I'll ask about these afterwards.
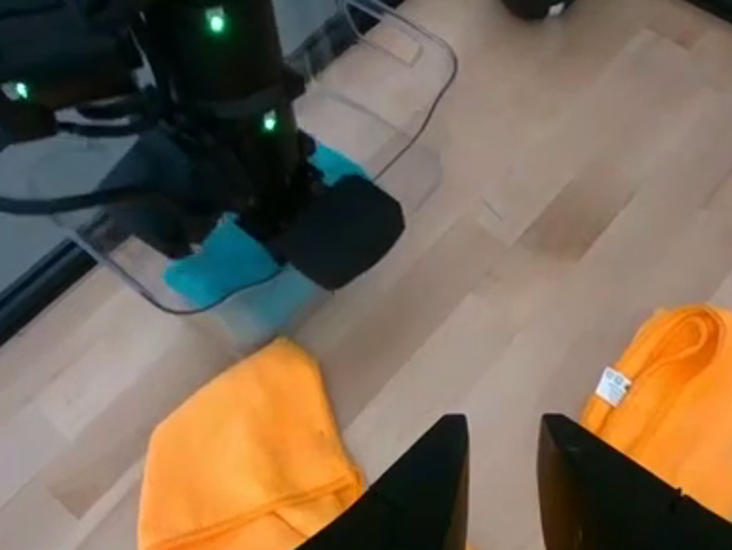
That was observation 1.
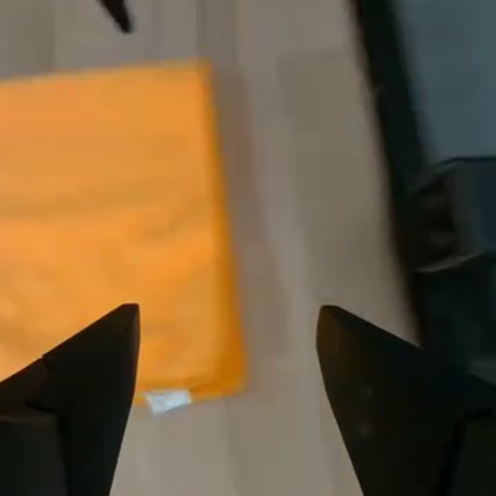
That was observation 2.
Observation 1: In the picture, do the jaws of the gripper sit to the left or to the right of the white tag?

left

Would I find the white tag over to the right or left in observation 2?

left

